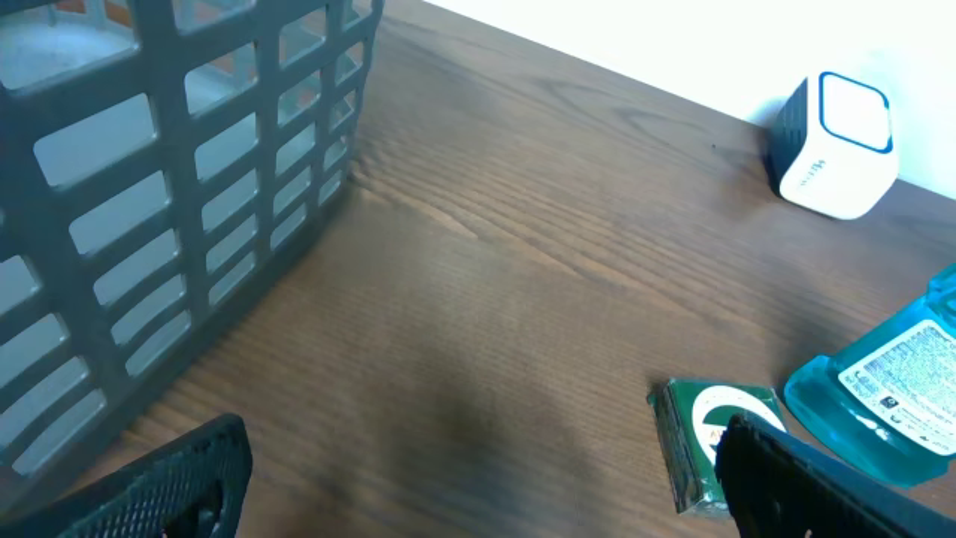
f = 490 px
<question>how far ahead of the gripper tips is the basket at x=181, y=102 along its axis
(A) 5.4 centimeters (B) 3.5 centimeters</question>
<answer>A</answer>
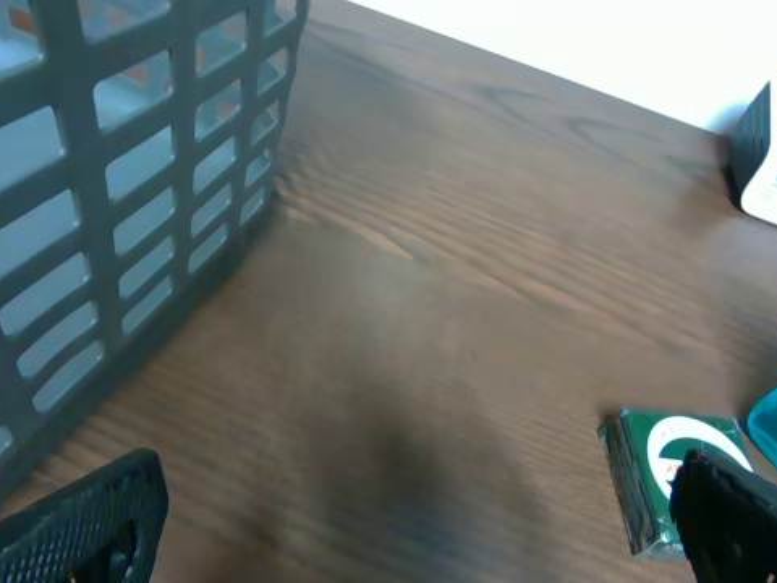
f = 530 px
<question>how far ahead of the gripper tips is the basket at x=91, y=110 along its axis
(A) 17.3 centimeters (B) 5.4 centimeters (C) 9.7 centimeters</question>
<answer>B</answer>
